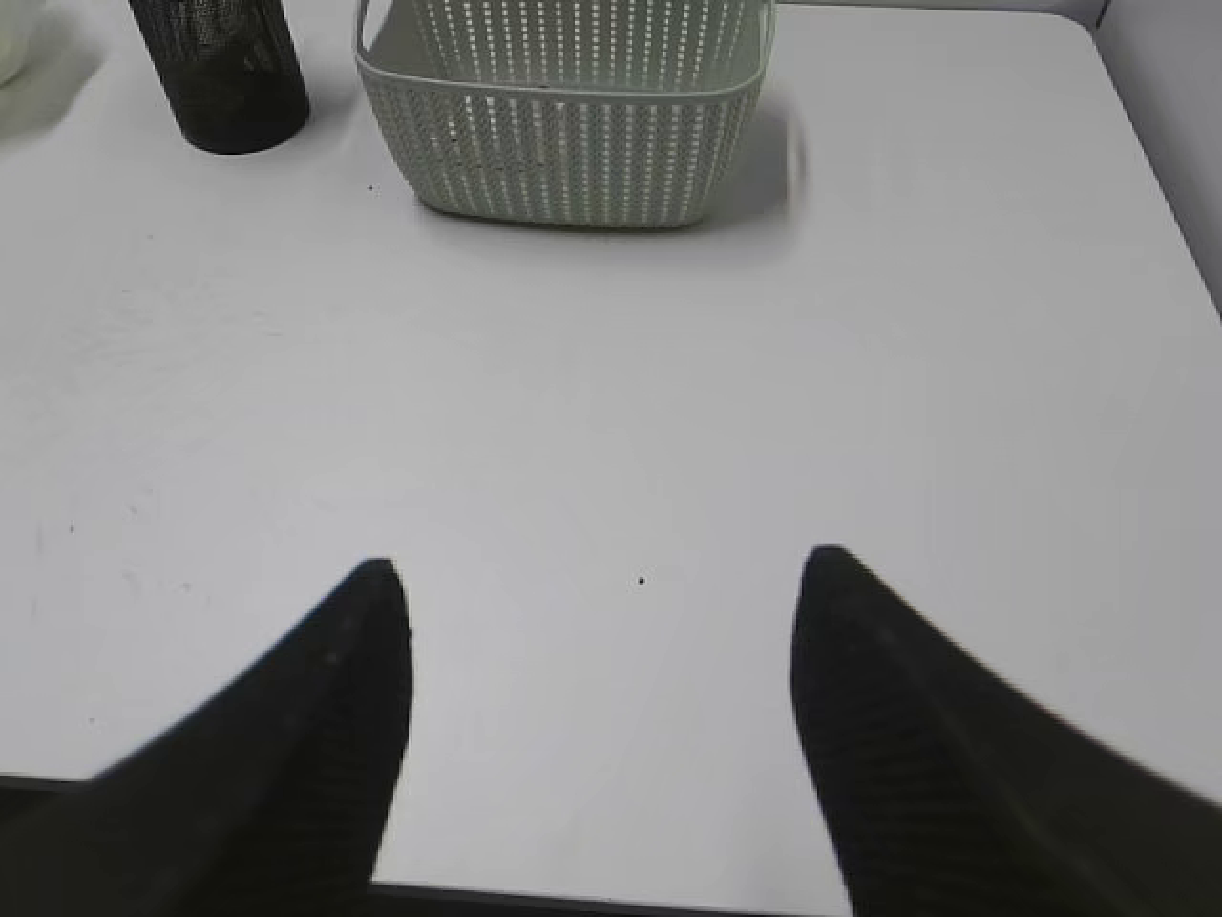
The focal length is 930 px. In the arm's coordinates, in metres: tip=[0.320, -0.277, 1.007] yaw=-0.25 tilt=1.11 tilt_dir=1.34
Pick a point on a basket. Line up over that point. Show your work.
Basket: pixel (562, 113)
Where the gripper would land: below the picture
Gap right in the picture: about -0.019 m
Gap up in the picture: about 0.335 m
Picture right, in the arm's axes = (cos(yaw), sin(yaw)) = (cos(-0.25), sin(-0.25)) = (0.969, -0.247)
Picture up, in the arm's axes = (-sin(yaw), cos(yaw)) = (0.247, 0.969)
Move = gap right * picture right + gap up * picture up = -0.019 * (0.969, -0.247) + 0.335 * (0.247, 0.969) = (0.064, 0.329) m
Target = tip + move = (0.320, -0.277) + (0.064, 0.329) = (0.384, 0.052) m
Distance to move = sqrt(0.064^2 + 0.329^2) = 0.335 m
Lined up before the move (within 0.02 m)? 0.335 >= 0.02, so no
